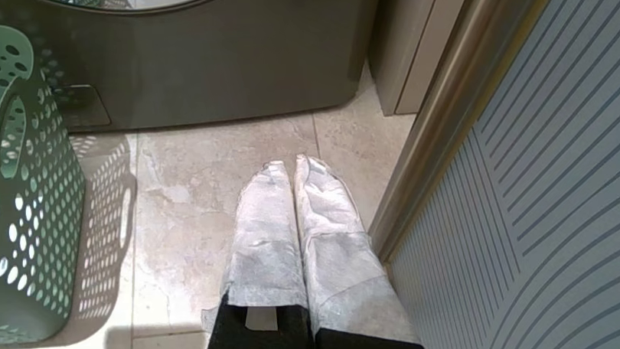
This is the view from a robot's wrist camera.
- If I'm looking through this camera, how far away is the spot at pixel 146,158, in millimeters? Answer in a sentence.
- The camera is separated from the spot at pixel 146,158 by 879mm.
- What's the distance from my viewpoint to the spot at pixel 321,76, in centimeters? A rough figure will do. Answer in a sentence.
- The camera is separated from the spot at pixel 321,76 by 86cm.
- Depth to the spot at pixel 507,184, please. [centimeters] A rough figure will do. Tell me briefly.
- The spot at pixel 507,184 is at a depth of 37cm.
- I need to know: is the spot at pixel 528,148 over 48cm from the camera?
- nope
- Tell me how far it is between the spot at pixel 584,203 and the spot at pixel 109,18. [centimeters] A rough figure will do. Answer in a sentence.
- Measured point to point, the spot at pixel 584,203 and the spot at pixel 109,18 are 62cm apart.
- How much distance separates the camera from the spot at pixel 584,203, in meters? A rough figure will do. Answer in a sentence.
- The spot at pixel 584,203 has a depth from the camera of 0.30m.
